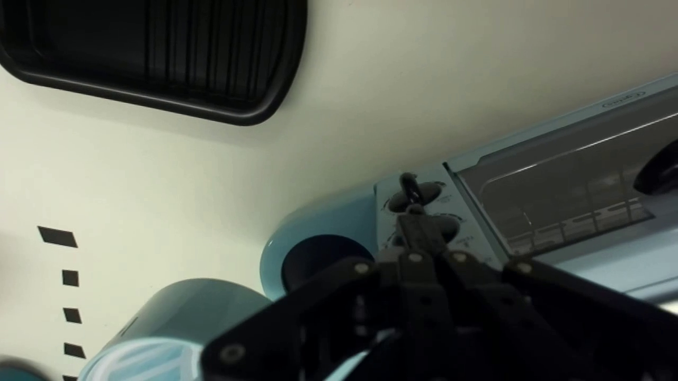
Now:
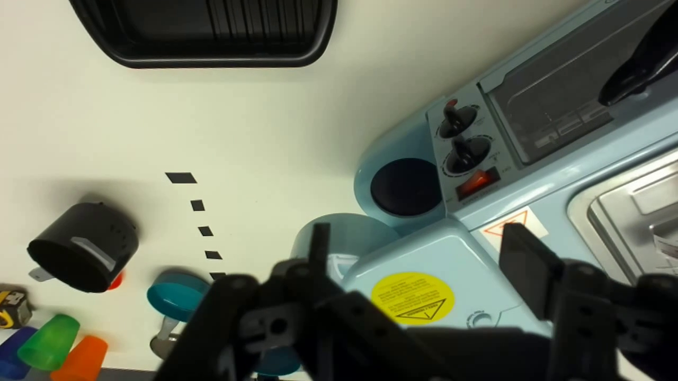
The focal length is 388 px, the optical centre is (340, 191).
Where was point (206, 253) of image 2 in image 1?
[66, 346]
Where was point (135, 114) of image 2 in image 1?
[19, 143]
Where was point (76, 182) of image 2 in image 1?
out of view
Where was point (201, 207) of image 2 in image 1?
[74, 281]
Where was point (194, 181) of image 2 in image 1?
[74, 244]
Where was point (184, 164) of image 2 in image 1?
[66, 220]
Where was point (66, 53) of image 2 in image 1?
out of view
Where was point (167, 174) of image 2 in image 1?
[40, 229]
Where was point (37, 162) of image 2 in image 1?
out of view
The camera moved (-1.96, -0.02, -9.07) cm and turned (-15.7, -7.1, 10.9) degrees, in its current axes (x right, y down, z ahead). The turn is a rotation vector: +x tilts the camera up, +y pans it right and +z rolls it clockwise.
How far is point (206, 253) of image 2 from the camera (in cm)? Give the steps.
In image 1: (66, 346)
Lens distortion: small
Without the rotation = (66, 346) rotated by (15.7, 7.1, -10.9) degrees = (169, 264)
Shift in x = 169 - 206 = -37 px
Pixels from centre = 169 - 340 = -171 px
Depth = (focal length * move right - pixels from centre * move ahead) / shift = (388 * (-1.96) - (-171) * (-9.07)) / (-37) = (-760.48 - 1550.97) / (-37) = -2311.45 / (-37) = 62.5 cm
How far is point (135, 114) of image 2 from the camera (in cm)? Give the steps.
In image 1: (19, 143)
Lens distortion: small
Without the rotation = (19, 143) rotated by (15.7, 7.1, -10.9) degrees = (67, 96)
Shift in x = 67 - 135 = -68 px
Pixels from centre = 67 - 340 = -273 px
Depth = (focal length * move right - pixels from centre * move ahead) / shift = (388 * (-1.96) - (-273) * (-9.07)) / (-68) = (-760.48 - 2476.11) / (-68) = -3236.59 / (-68) = 47.6 cm
